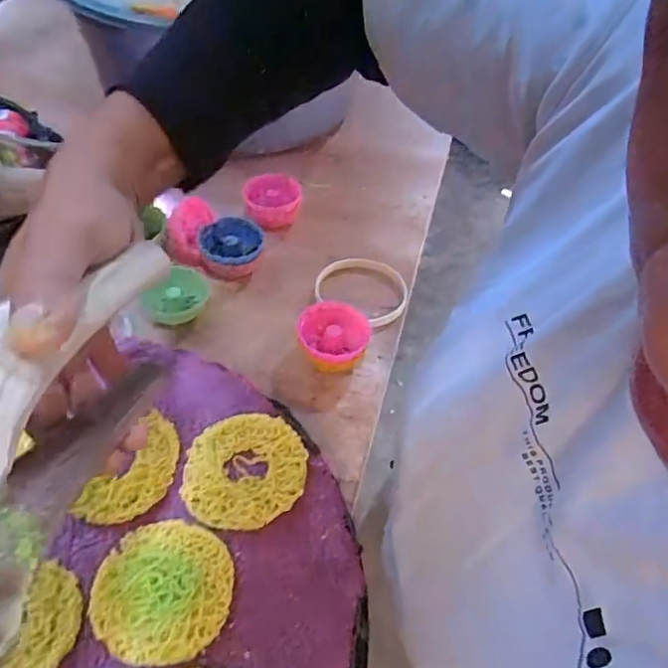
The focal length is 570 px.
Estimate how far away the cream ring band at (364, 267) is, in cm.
56.4
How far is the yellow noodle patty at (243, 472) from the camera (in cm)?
37.6
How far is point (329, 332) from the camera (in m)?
0.479
